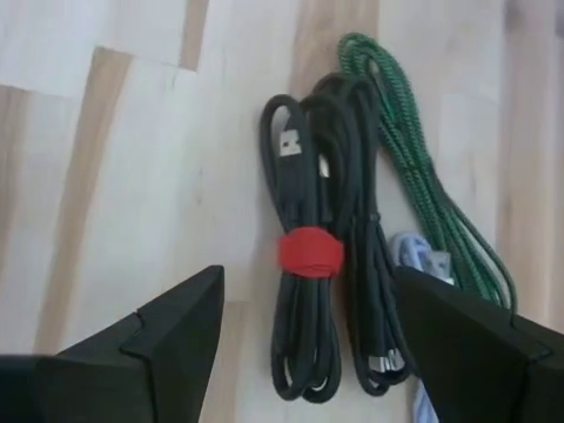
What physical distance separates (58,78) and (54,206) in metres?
0.053

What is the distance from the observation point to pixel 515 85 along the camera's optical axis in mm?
236

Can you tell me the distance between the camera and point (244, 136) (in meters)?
0.177

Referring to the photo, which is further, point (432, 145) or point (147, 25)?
point (432, 145)

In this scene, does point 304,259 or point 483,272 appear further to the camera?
point 483,272

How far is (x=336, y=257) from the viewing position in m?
0.155

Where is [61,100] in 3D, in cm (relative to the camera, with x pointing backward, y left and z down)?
(-15.4, 9.0, -4.5)

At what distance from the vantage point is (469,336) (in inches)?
2.88

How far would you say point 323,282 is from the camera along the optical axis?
6.07 inches

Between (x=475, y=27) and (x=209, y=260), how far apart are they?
0.686 feet

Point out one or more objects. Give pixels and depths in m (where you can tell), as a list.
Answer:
- braided green cable [422, 187]
- coiled black cable [308, 219]
- red strap [308, 252]: 0.152 m

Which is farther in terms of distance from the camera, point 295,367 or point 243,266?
point 243,266

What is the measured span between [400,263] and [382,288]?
0.025 metres

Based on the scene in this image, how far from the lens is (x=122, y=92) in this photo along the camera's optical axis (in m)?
0.162

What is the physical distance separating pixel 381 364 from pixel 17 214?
0.160m

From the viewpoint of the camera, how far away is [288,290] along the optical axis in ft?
0.509

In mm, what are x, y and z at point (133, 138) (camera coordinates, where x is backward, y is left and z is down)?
(-161, 63, -31)

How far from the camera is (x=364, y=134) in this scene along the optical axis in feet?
0.583
